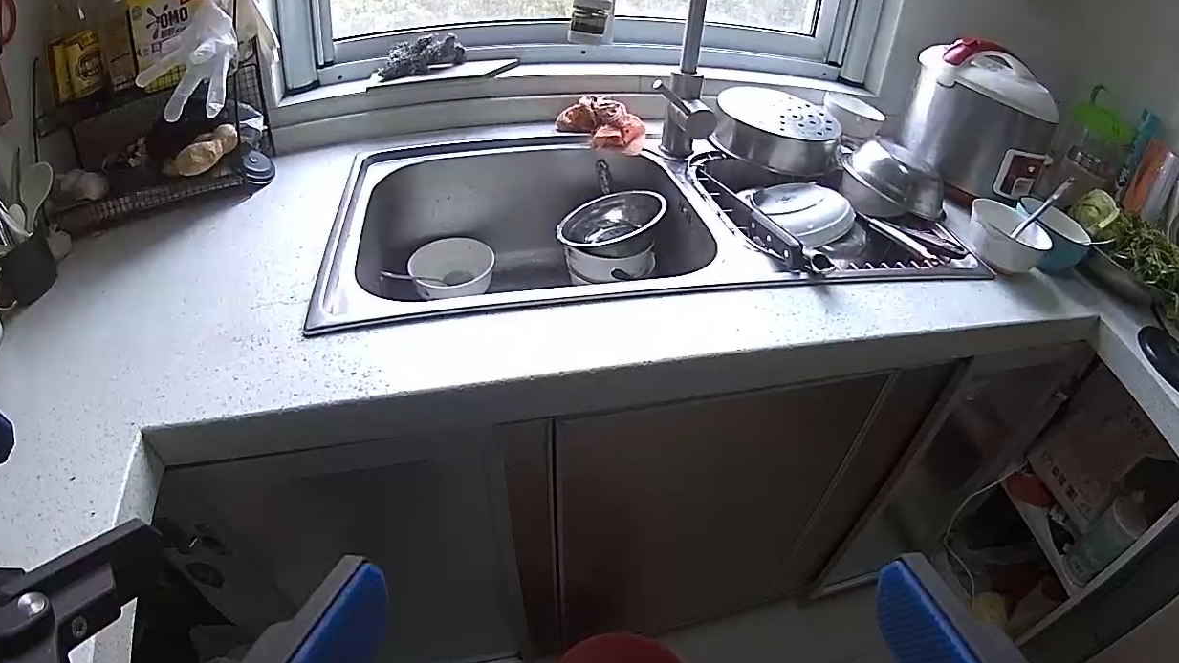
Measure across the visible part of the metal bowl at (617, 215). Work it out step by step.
Actual size ≈ 13.2 cm
Opposite edges: (558, 224), (655, 224)
Size in the image = 655 − 558 = 97 px
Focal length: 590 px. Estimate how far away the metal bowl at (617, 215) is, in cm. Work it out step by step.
Depth = focal length × actual size / size in the image = 590 × 13.2 / 97 = 80.3 cm
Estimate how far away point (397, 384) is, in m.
0.412
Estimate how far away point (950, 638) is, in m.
0.078
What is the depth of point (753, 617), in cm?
104.3
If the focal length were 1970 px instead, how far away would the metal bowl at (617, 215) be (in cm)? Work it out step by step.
Depth = focal length × actual size / size in the image = 1970 × 13.2 / 97 = 268.1 cm
